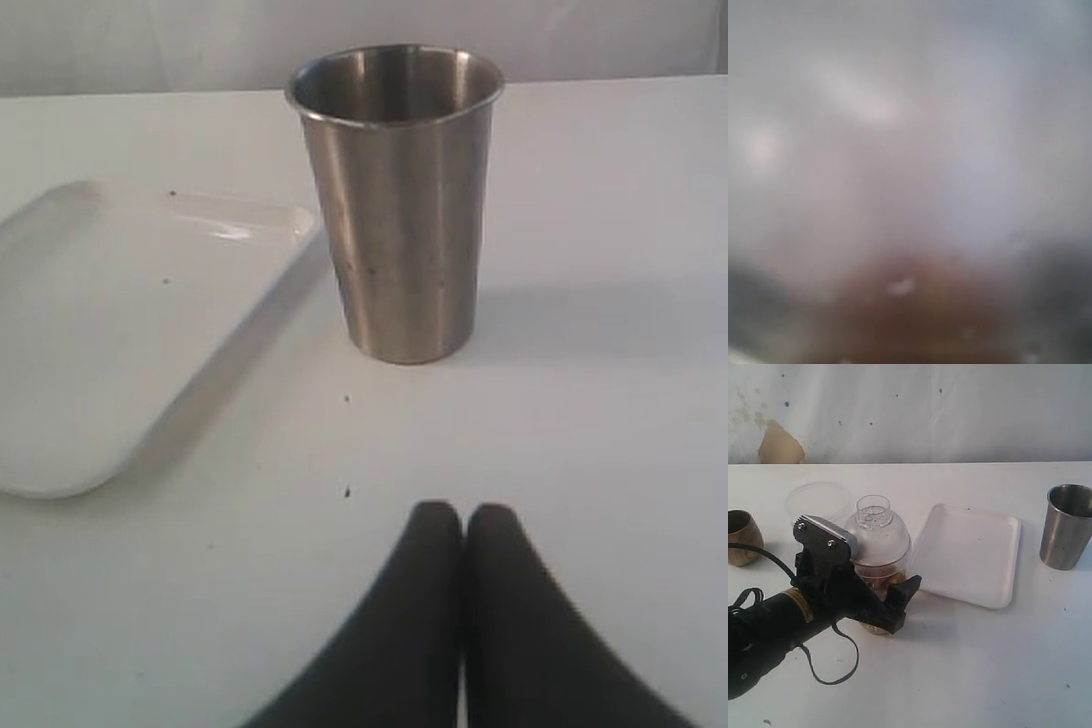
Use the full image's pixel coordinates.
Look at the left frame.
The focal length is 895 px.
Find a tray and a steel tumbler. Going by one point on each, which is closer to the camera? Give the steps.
Tray: pixel (73, 321), depth ≈ 45.0 cm
Steel tumbler: pixel (401, 203), depth ≈ 35.0 cm
Depths: 35.0 < 45.0
Closer: steel tumbler
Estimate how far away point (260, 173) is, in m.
0.593
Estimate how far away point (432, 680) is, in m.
0.077
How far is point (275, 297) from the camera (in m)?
0.468
